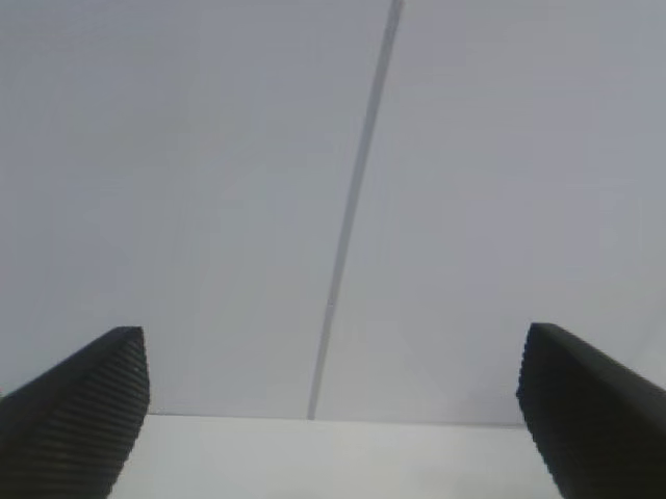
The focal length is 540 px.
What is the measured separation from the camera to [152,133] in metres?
0.480

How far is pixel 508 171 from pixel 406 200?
0.103 m

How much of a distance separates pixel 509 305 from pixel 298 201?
271 mm

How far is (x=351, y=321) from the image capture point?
0.602 m

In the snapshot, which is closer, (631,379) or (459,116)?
(631,379)

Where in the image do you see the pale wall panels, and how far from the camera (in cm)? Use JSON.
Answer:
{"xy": [207, 208], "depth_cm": 52.0}

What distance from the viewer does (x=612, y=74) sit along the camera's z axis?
486mm

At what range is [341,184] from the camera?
1.703ft

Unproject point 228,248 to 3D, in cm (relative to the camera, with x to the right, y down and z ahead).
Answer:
(-11.2, 1.3, 54.4)

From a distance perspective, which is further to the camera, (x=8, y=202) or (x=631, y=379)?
(x=8, y=202)

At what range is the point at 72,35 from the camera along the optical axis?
17.16 inches

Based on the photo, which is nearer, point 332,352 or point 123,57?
point 123,57

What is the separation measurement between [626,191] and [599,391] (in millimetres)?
522

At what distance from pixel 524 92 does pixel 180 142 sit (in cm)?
31.4

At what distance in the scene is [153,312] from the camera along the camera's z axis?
57.4cm

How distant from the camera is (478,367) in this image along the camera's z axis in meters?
0.649

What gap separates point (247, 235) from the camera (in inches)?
21.17

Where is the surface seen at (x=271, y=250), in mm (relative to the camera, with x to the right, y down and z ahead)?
(-70, 15, 548)
